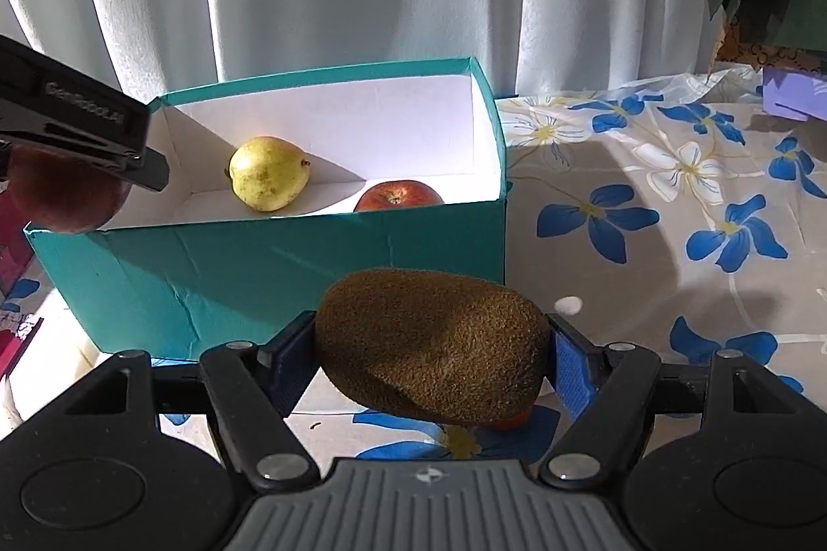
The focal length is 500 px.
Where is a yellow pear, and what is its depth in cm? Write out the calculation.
Position in the image: (269, 169)
Edges: (246, 204), (288, 141)
Apparent size = sqrt((288 - 246)^2 + (204 - 141)^2) = 76 px
Physical size: about 6.2 cm
Distance from the camera = focal length * physical size / apparent size = 500 * 6.2 / 76 = 40.8 cm
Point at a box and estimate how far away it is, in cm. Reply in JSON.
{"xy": [188, 271], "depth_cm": 23.3}
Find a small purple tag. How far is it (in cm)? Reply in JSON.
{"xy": [792, 95], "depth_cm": 36.0}
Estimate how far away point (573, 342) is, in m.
0.108
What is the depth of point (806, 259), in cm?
30.1
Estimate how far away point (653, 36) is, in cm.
53.2
